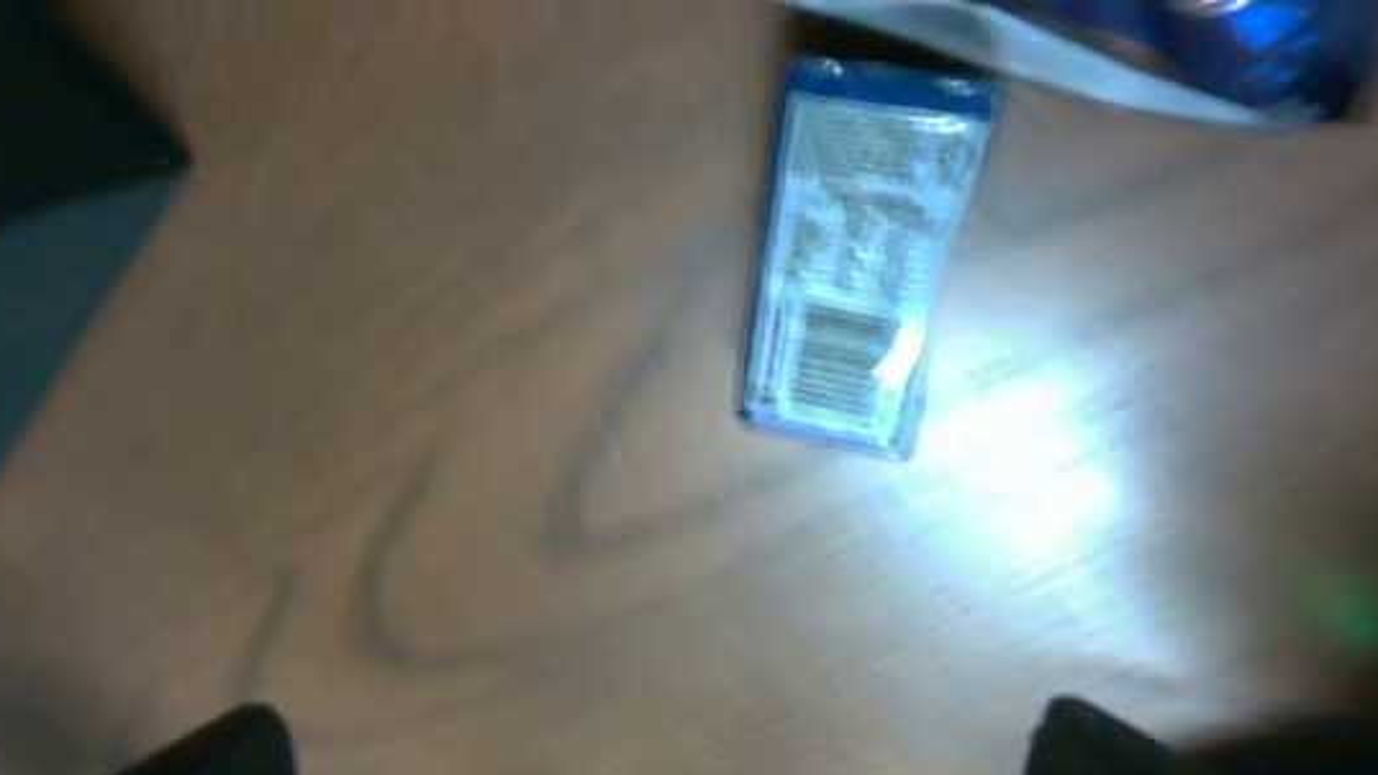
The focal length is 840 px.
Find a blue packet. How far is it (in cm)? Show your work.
Pixel: (858, 257)
Edges: (832, 442), (892, 65)
Apparent size = sqrt((892 - 832)^2 + (442 - 65)^2) = 382 px
True size: about 7.5 cm
Distance = focal length * true size / apparent size = 840 * 7.5 / 382 = 16.5 cm
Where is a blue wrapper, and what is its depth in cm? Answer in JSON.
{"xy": [1230, 39], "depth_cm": 12.8}
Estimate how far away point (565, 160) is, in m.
0.189
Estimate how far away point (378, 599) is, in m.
0.282
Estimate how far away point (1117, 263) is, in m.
0.171
